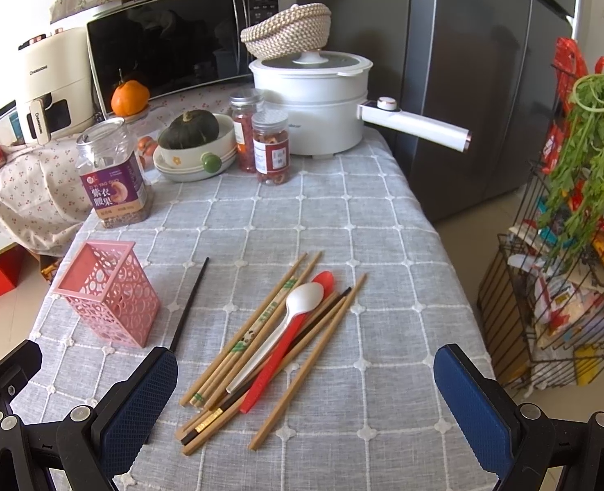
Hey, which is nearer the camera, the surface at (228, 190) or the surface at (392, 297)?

the surface at (392, 297)

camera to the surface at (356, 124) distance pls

0.555 m

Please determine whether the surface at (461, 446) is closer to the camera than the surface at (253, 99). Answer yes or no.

yes

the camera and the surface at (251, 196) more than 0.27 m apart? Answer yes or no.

yes

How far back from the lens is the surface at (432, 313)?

0.320 m

